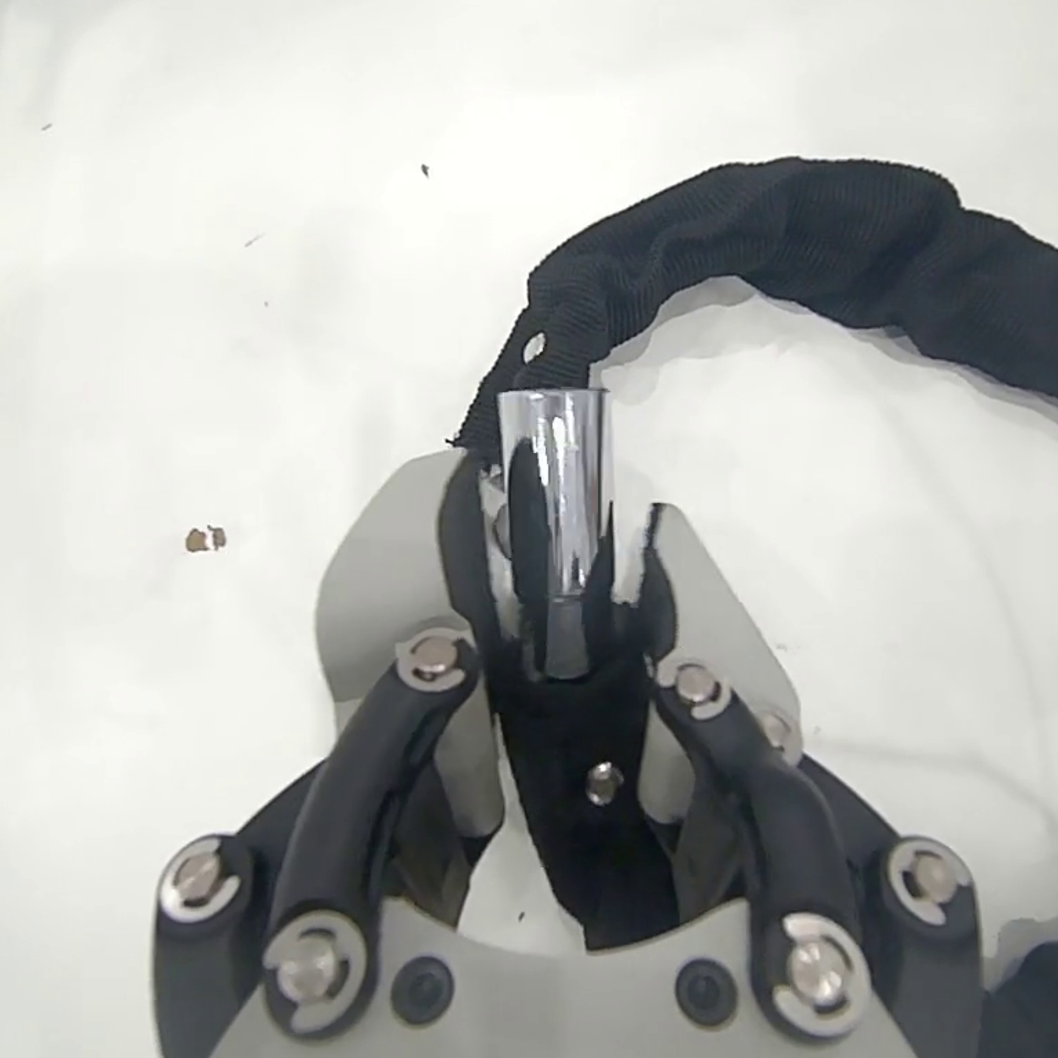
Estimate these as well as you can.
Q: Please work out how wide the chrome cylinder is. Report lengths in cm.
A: 1.8
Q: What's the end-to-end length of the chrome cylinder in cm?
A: 4.9
